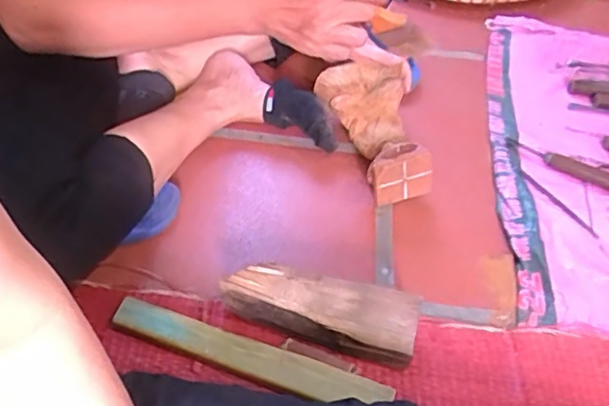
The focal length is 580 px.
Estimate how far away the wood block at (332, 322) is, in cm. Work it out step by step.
Endpoints: (220, 282), (416, 335)
Actual span ≈ 20.8 cm
Span in the image = sqrt((416 - 220)^2 + (335 - 282)^2) = 203 px
Distance = focal length * actual span / span in the image = 580 * 20.8 / 203 = 59.4 cm
